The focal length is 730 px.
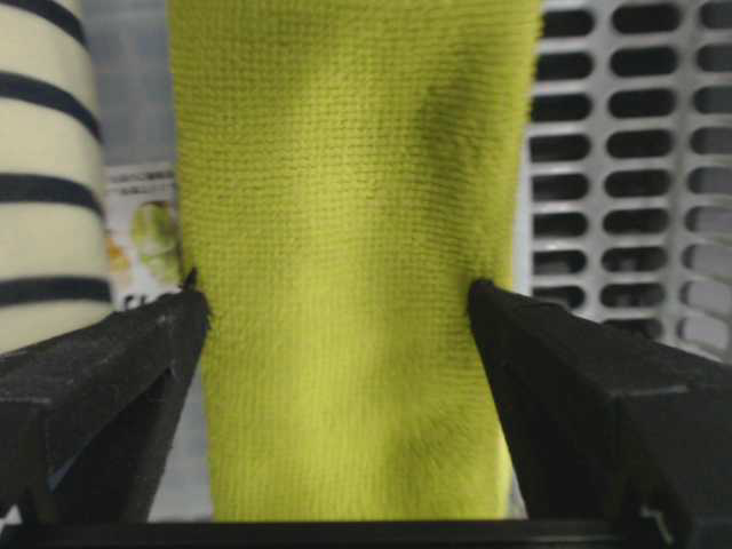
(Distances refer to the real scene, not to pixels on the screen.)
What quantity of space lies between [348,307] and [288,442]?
0.110ft

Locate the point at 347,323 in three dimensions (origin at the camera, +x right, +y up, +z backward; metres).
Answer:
(-0.001, -0.012, -0.170)

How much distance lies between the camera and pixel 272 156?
0.160 meters

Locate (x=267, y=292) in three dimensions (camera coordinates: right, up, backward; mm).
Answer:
(-20, -5, -166)

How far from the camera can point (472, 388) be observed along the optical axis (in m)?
0.169

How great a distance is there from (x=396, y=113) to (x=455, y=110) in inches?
0.52

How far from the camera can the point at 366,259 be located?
0.168 m

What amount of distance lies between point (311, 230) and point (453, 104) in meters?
0.042

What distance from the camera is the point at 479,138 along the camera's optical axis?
0.161 metres

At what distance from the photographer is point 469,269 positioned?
165mm

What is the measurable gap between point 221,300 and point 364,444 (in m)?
0.046

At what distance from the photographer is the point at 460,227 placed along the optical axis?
16.5 cm

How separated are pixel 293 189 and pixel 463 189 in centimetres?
3.8

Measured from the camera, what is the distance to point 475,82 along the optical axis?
160 mm

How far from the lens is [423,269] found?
0.549 feet

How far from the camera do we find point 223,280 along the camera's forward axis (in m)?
0.165

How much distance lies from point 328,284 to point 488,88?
0.056 metres

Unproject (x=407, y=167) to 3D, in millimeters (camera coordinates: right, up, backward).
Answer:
(12, 23, -165)
